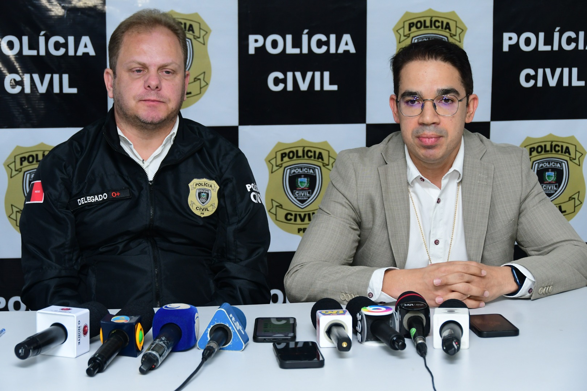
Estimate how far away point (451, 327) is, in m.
2.716
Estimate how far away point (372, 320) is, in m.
2.723
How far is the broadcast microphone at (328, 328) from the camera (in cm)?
275.7
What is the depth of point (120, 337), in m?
2.646
